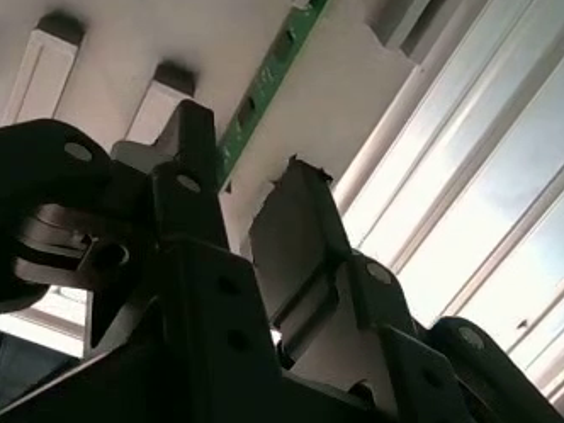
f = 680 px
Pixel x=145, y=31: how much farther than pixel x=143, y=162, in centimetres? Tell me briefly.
Something like 12.4 cm.

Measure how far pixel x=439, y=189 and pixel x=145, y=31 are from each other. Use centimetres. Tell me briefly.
That's roughly 14.4 cm.

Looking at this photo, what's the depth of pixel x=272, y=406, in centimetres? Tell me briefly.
About 7.7 cm from the camera.

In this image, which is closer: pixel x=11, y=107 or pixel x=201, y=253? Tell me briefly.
Going with pixel x=201, y=253.

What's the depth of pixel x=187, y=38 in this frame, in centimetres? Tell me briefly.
It's about 25.3 cm away.

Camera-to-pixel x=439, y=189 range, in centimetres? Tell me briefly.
30.5 cm.

